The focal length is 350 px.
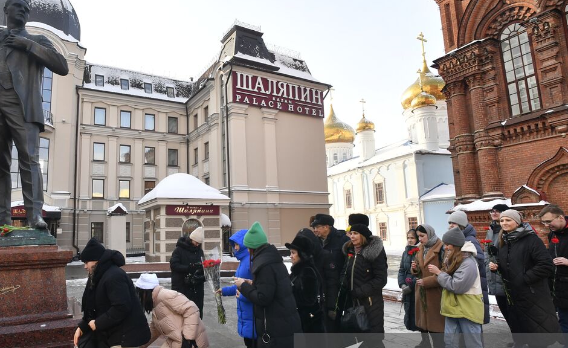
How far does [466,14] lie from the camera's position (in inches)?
629

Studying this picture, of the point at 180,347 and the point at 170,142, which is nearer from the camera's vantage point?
the point at 180,347

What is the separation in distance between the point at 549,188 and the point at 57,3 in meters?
30.9

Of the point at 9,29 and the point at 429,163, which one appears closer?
the point at 9,29

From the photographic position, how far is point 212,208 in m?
17.0

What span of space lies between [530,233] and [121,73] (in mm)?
32225

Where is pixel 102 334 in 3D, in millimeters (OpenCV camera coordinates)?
(-1572, 1389, 2871)

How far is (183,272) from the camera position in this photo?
18.4 feet

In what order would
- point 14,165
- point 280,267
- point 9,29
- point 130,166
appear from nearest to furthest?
point 280,267, point 9,29, point 14,165, point 130,166

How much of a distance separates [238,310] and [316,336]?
99cm

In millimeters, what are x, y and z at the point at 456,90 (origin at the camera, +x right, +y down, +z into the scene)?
(7290, -3468, 15844)

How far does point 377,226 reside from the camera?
1458 inches

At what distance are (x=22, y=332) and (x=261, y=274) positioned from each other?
2741 millimetres

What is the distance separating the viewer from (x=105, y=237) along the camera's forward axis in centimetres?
2434

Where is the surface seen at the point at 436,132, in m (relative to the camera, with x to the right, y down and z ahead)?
(14.49, -3.87, 35.23)

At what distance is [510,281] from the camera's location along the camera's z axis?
177 inches

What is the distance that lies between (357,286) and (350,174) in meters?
38.2

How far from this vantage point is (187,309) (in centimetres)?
351

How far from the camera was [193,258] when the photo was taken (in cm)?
573

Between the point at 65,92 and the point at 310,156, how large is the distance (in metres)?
17.9

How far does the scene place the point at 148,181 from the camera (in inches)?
1095

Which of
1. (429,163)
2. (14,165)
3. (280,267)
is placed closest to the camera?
(280,267)
